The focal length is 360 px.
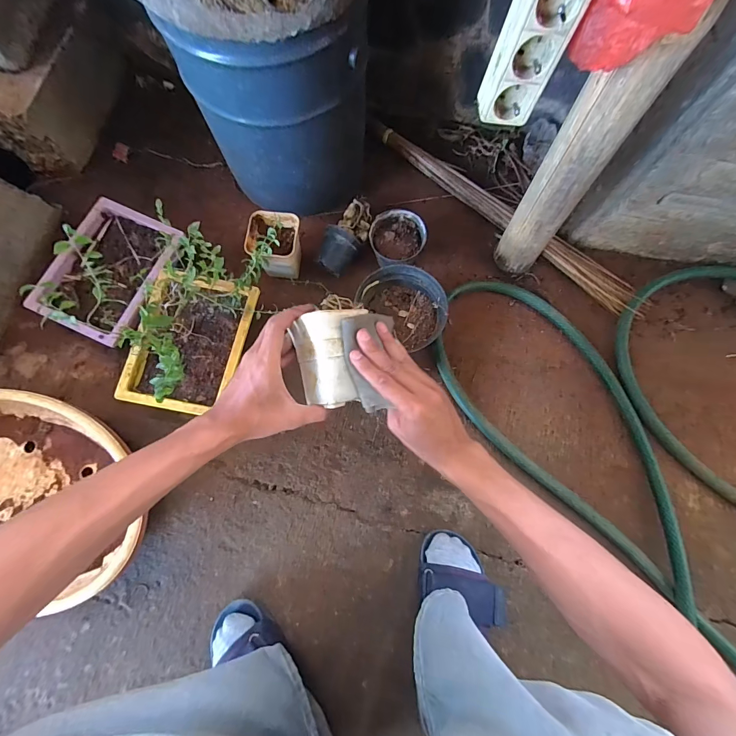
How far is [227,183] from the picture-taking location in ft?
2.458

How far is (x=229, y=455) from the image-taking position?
617 mm

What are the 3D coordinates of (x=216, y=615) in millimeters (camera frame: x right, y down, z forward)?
(-232, 380, 556)

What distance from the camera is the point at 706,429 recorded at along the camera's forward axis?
2.095 feet

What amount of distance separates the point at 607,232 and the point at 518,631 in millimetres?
696

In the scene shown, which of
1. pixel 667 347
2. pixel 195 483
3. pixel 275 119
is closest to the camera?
pixel 275 119

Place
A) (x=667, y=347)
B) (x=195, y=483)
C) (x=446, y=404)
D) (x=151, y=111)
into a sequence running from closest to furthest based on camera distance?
(x=446, y=404) < (x=195, y=483) < (x=667, y=347) < (x=151, y=111)

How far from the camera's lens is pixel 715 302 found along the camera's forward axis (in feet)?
2.297

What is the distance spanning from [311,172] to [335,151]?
52 millimetres

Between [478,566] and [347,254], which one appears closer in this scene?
[478,566]

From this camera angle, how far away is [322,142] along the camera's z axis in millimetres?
588

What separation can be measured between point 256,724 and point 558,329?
710 mm

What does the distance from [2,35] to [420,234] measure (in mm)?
735

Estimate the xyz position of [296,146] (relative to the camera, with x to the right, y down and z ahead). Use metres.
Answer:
(-0.112, -0.345, 0.565)

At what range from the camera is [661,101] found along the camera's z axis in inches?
19.23

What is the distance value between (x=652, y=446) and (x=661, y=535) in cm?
14.1

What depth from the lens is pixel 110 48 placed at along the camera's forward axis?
706 millimetres

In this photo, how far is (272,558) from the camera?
1.889 ft

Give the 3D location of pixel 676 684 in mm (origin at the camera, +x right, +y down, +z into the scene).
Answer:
(224, 230, 263)

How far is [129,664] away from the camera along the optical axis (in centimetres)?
53.9

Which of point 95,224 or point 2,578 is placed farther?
point 95,224

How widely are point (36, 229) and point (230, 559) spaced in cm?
68.0
